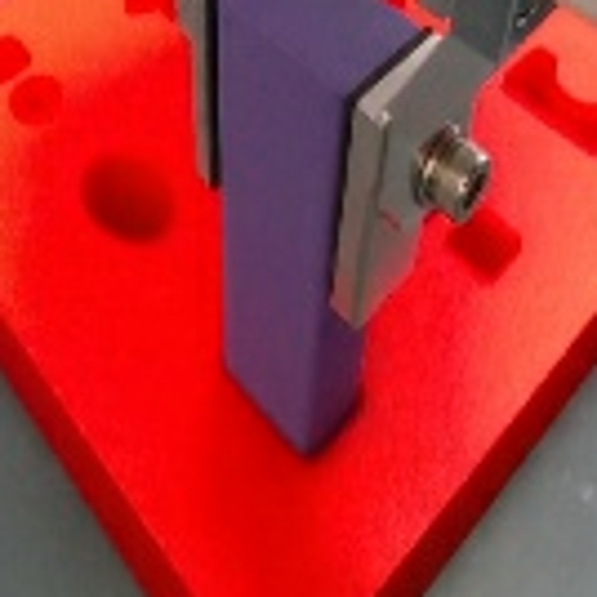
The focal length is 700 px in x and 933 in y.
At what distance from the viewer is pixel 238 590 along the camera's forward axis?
159 mm

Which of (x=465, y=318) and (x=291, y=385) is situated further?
(x=465, y=318)

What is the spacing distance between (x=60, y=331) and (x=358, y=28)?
0.12 metres

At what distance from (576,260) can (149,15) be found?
171mm

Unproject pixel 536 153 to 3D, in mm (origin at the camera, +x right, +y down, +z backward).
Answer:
(79, -36, -241)

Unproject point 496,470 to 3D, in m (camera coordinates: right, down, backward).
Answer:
(0.058, 0.038, -0.207)

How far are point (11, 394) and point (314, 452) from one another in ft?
0.41

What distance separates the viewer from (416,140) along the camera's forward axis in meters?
0.11

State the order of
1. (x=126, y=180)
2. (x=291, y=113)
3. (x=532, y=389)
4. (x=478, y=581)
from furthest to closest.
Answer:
(x=126, y=180)
(x=478, y=581)
(x=532, y=389)
(x=291, y=113)

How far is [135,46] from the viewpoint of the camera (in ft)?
0.86

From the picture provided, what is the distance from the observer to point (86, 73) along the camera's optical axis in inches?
10.04

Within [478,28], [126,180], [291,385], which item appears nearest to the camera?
[478,28]

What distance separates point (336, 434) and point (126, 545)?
0.223 ft

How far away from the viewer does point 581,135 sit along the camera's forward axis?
0.27 m

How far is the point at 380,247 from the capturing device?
12.6cm

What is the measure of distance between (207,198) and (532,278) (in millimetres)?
101

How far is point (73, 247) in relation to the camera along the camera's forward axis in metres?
0.21

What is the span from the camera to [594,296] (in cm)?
21.0

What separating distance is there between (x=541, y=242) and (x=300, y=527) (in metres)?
0.10

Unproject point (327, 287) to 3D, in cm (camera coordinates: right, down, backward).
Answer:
(0.6, -0.2, -13.9)

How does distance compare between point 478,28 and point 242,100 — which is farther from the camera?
point 242,100

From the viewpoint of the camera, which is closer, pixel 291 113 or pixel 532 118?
pixel 291 113

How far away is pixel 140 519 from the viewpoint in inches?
6.64
